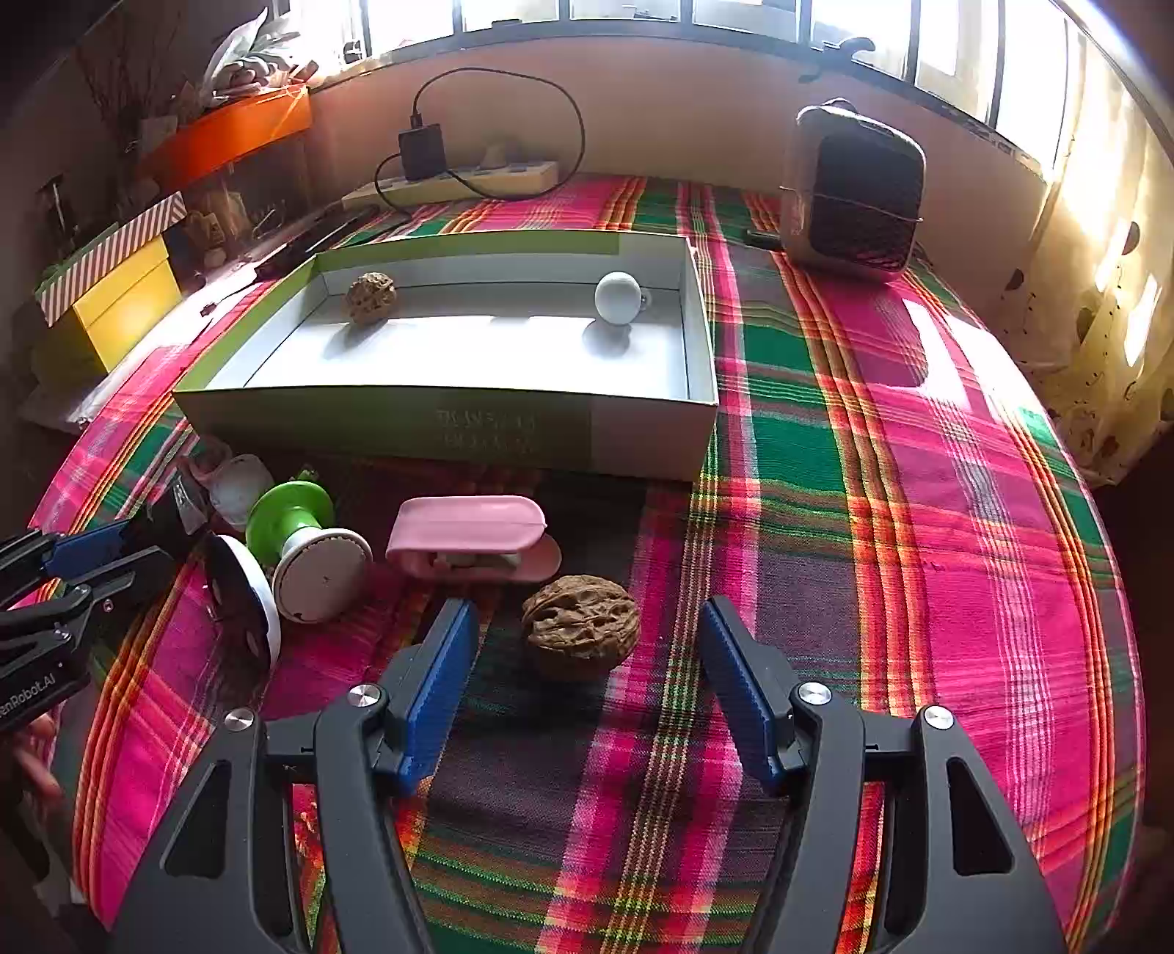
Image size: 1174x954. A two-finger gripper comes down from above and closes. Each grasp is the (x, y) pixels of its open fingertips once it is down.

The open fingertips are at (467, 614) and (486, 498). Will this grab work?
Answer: Yes

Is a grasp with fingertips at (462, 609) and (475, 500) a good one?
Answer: Yes

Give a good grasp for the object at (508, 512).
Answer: [[449, 493], [451, 619]]

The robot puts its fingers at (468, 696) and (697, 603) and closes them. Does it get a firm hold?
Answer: Yes

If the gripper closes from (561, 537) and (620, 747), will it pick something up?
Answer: No

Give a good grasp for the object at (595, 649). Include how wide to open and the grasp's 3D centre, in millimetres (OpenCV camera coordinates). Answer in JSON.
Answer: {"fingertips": [[485, 640], [678, 633]], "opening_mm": 52, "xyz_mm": [0, 39, 115]}

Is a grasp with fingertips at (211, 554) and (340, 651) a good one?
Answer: Yes

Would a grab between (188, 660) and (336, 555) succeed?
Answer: No

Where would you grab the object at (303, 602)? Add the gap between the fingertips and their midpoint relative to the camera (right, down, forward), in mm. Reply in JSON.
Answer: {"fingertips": [[197, 574], [369, 637]], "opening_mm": 85, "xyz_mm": [-102, 35, 115]}

